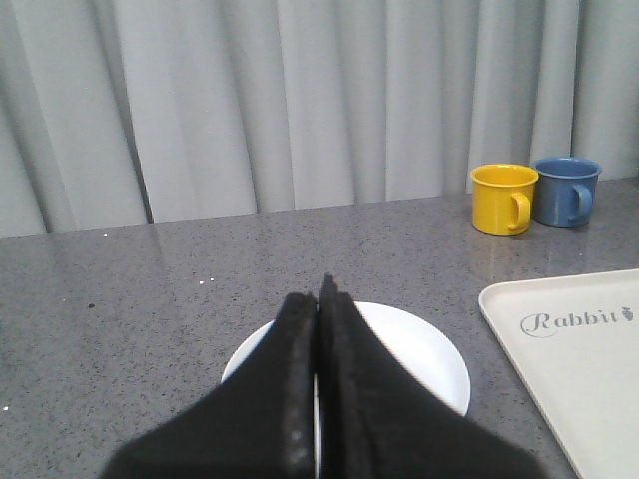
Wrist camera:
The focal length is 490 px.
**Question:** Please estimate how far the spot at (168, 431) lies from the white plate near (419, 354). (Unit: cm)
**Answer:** about 36.8 cm

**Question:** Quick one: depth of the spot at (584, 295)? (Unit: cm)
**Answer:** about 46.7 cm

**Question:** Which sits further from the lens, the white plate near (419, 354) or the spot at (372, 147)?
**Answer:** the spot at (372, 147)

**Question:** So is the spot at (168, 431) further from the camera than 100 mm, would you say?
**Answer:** no

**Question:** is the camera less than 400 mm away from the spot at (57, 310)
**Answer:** no

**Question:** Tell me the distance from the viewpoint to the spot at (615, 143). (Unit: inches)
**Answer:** about 28.0 in

